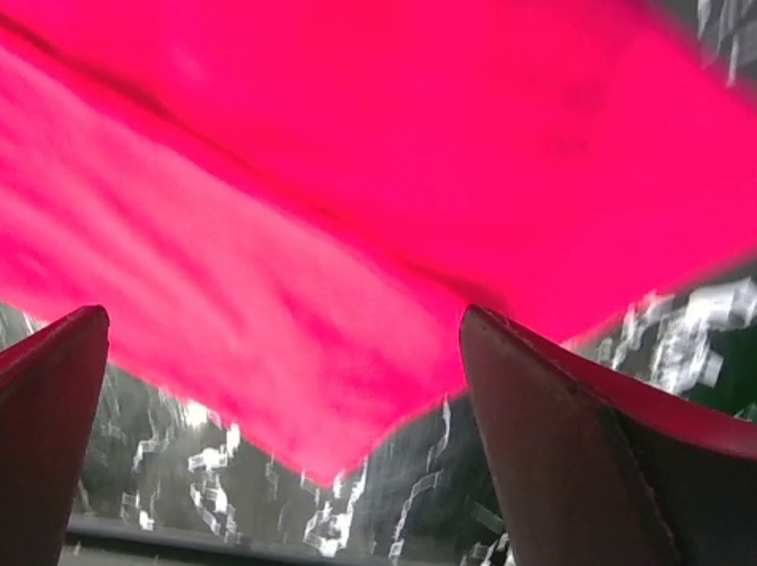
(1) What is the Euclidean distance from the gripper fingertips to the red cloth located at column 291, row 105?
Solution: 6.8 cm in a straight line.
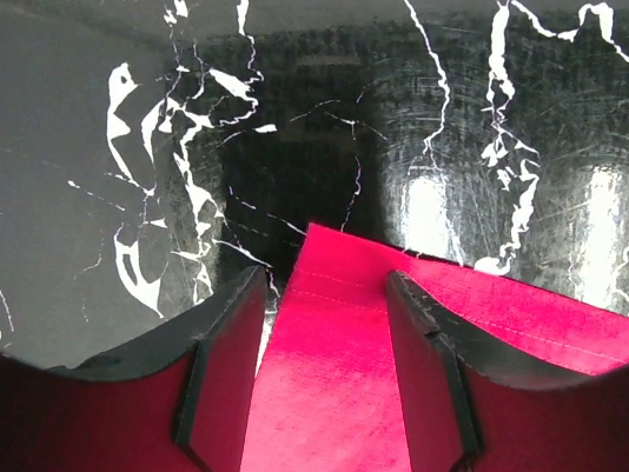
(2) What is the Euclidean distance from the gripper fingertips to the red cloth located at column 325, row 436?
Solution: 6.5 cm in a straight line.
